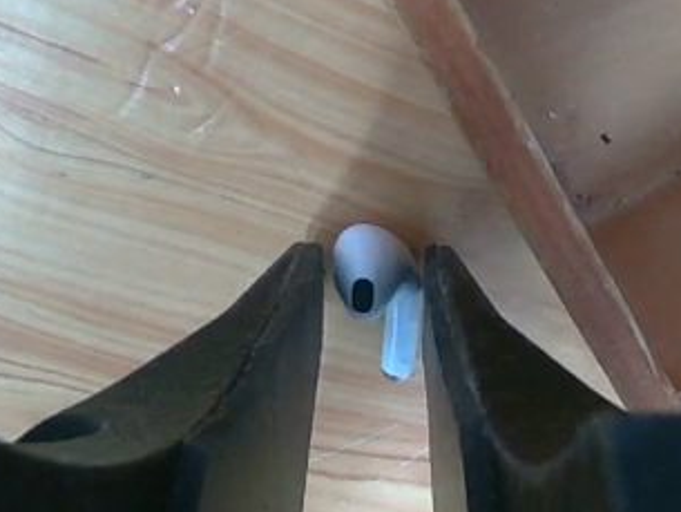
1. How far off is the surface at (454, 278) from the surface at (269, 191)?
(A) 2.2 inches
(B) 1.5 inches
B
2. Depth reading at the surface at (293, 269)?
(A) 11.2 inches
(B) 5.3 inches
(C) 49.6 inches
(D) 23.5 inches
B
3. Estimate depth: the surface at (269, 191).
(A) 4.0 inches
(B) 5.8 inches
B
4. Say the depth of the surface at (54, 121).
(A) 5.6 inches
(B) 14.1 inches
(C) 8.8 inches
(D) 3.5 inches
A
